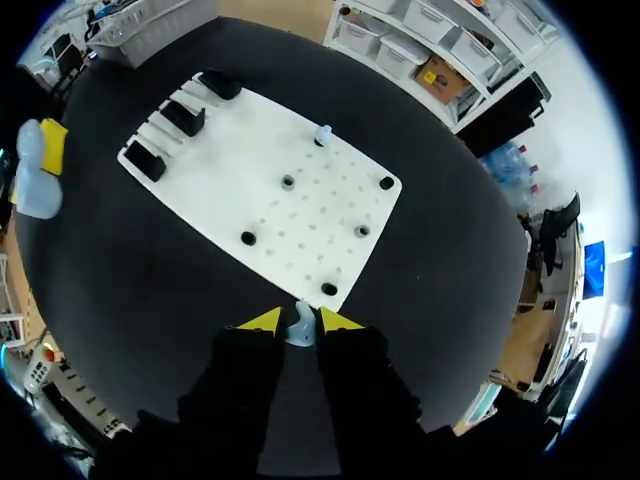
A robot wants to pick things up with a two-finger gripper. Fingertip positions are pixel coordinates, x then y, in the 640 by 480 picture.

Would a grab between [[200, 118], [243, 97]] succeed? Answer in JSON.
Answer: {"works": false, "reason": "slips"}

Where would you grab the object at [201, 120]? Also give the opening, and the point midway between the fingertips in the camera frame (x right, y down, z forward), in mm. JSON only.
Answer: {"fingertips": [[168, 143], [201, 104]], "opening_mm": 57, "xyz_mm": [-130, -118, 175]}

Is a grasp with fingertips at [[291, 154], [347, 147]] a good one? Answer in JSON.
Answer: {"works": true}

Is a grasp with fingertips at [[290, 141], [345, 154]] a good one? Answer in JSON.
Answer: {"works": true}

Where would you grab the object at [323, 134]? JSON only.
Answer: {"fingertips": [[301, 144], [335, 149]]}

